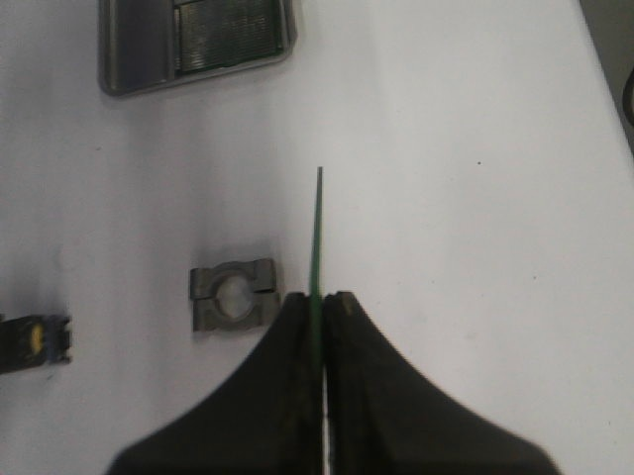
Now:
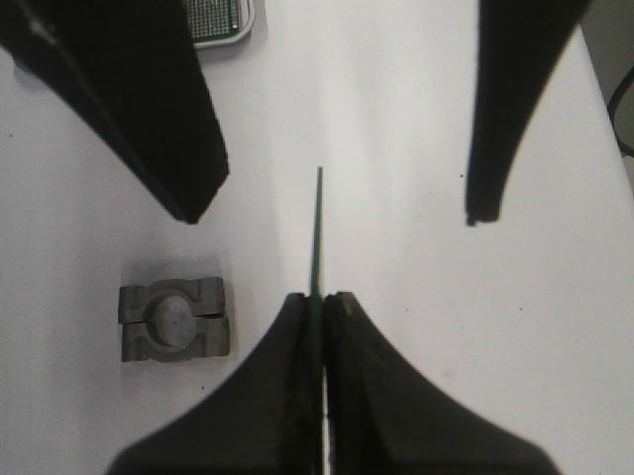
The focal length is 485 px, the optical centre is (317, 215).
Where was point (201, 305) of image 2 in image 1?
[257, 282]
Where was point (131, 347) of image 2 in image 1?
[200, 319]
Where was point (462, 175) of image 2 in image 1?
[479, 162]
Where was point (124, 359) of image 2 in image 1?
[195, 329]
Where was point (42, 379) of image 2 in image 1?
[128, 347]
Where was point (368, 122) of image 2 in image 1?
[395, 121]
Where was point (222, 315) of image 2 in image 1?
[274, 290]
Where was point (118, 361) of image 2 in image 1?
[189, 331]
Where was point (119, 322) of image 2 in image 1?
[190, 298]
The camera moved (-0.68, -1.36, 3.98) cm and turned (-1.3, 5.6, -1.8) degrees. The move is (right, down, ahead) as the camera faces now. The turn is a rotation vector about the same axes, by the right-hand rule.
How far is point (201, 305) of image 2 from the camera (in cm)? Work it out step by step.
In image 1: (257, 282)
Lens distortion: small
Without the rotation = (257, 282) rotated by (1.3, -5.6, 1.8) degrees = (206, 269)
Shift in y = 269 - 305 = -36 px
Pixels from centre = 269 - 215 = 54 px
Depth = (focal length × move down - pixels from centre × move ahead) / shift = (485 × (-1.36) - 54 × 3.98) / (-36) = (-659.6 - 214.92) / (-36) = -874.52 / (-36) = 24.3 cm
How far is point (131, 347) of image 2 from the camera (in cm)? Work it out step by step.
In image 1: (200, 319)
Lens distortion: small
Without the rotation = (200, 319) rotated by (1.3, -5.6, 1.8) degrees = (146, 306)
Shift in y = 306 - 347 = -41 px
Pixels from centre = 306 - 215 = 91 px
Depth = (focal length × move down - pixels from centre × move ahead) / shift = (485 × (-1.36) - 91 × 3.98) / (-41) = (-659.6 - 362.18) / (-41) = -1021.78 / (-41) = 24.9 cm
